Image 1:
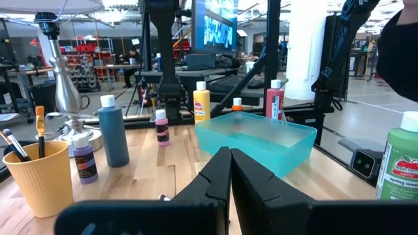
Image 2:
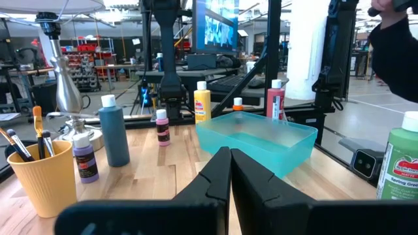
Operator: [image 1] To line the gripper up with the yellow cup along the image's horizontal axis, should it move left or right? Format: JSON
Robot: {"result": "left"}
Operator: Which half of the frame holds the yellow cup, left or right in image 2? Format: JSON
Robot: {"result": "left"}
